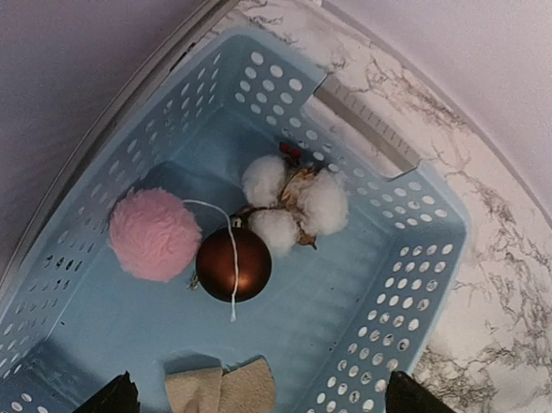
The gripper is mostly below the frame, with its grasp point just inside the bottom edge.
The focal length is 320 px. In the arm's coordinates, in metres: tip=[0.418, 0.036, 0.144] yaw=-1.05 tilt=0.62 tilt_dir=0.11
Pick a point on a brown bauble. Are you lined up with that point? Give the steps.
Brown bauble: pixel (216, 269)
Where the gripper would land if it went straight down: (212, 330)
Error right in the picture ≈ -0.001 m
Error up in the picture ≈ 0.044 m
Picture right, in the arm's axes = (cos(yaw), sin(yaw)) = (cos(-1.05), sin(-1.05)) = (0.498, -0.867)
Picture up, in the arm's axes = (-sin(yaw), cos(yaw)) = (0.867, 0.498)
Move = error right × picture right + error up × picture up = -0.001 × (0.498, -0.867) + 0.044 × (0.867, 0.498) = (0.038, 0.023) m
Target = tip + move = (0.418, 0.036) + (0.038, 0.023) = (0.456, 0.059) m
Length of the move = √(0.038² + 0.023²) = 0.044 m
Lined up (within 0.02 m)? 0.044 ≥ 0.02, so no
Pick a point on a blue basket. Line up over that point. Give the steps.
Blue basket: pixel (344, 314)
Where the gripper would land if it went straight down: (212, 330)
Error right in the picture ≈ 0.107 m
Error up in the picture ≈ 0.006 m
Picture right, in the arm's axes = (cos(yaw), sin(yaw)) = (cos(-1.05), sin(-1.05)) = (0.498, -0.867)
Picture up, in the arm's axes = (-sin(yaw), cos(yaw)) = (0.867, 0.498)
Move = error right × picture right + error up × picture up = 0.107 × (0.498, -0.867) + 0.006 × (0.867, 0.498) = (0.058, -0.090) m
Target = tip + move = (0.418, 0.036) + (0.058, -0.090) = (0.476, -0.054) m
Length of the move = √(0.058² + (-0.090)²) = 0.107 m
Lined up already (within 0.02 m)? 0.107 ≥ 0.02, so no
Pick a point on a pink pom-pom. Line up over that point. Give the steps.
Pink pom-pom: pixel (155, 233)
Where the gripper would land if it went straight down: (212, 330)
Error right in the picture ≈ -0.037 m
Error up in the picture ≈ 0.064 m
Picture right, in the arm's axes = (cos(yaw), sin(yaw)) = (cos(-1.05), sin(-1.05)) = (0.498, -0.867)
Picture up, in the arm's axes = (-sin(yaw), cos(yaw)) = (0.867, 0.498)
Move = error right × picture right + error up × picture up = -0.037 × (0.498, -0.867) + 0.064 × (0.867, 0.498) = (0.037, 0.064) m
Target = tip + move = (0.418, 0.036) + (0.037, 0.064) = (0.455, 0.100) m
Length of the move = √(0.037² + 0.064²) = 0.074 m
Lined up already (within 0.02 m)? 0.074 ≥ 0.02, so no
